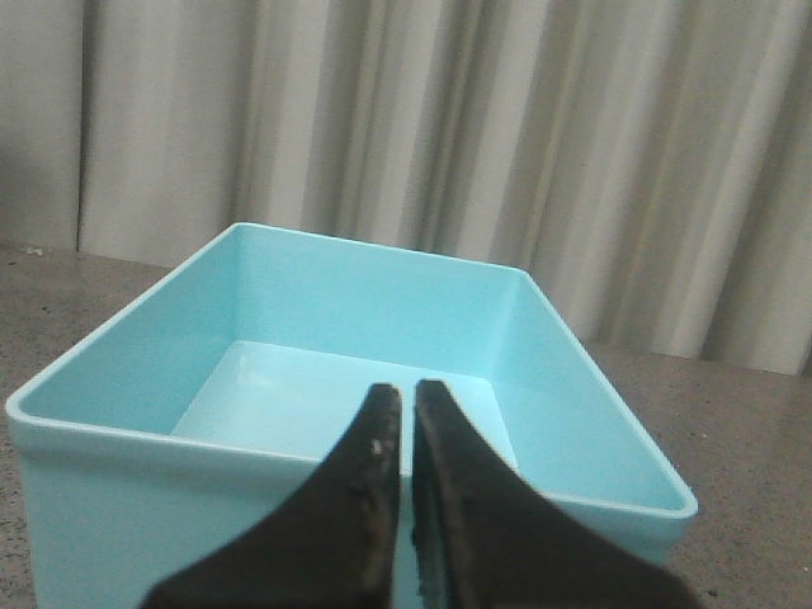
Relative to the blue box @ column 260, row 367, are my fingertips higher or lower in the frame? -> lower
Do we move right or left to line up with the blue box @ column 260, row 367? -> left
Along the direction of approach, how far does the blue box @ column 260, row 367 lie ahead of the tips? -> 330 mm
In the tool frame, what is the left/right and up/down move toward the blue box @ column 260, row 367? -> 107 mm left, 159 mm down
